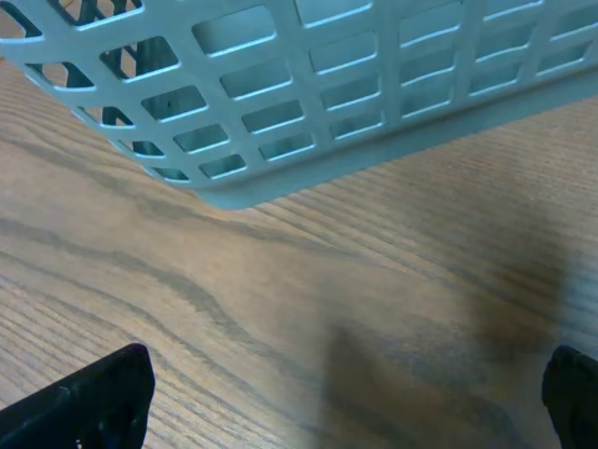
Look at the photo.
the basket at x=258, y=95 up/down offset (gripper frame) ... up 1.9 inches
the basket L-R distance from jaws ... left 1.3 inches
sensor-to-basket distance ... 6.4 inches
